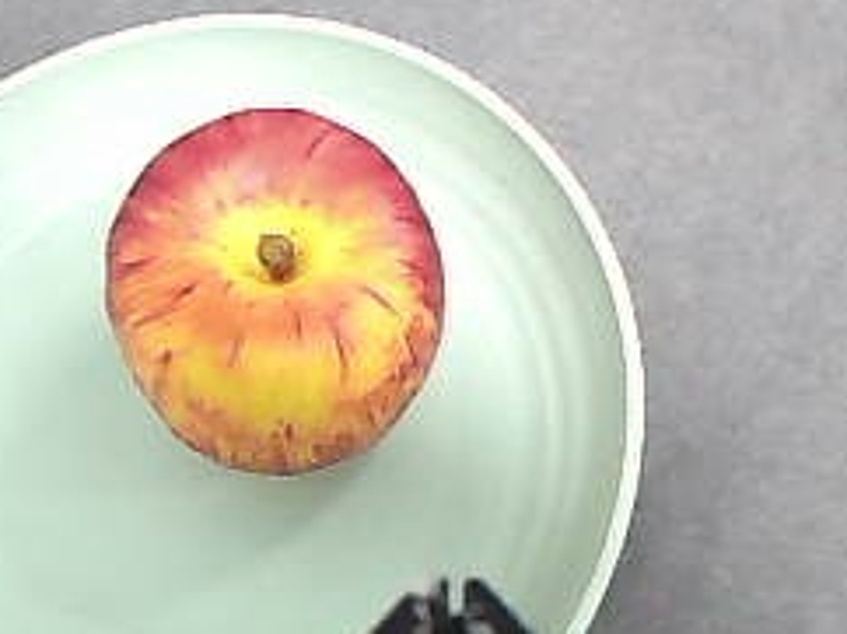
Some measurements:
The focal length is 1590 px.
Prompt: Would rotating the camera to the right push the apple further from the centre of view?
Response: yes

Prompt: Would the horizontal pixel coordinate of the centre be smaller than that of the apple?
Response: no

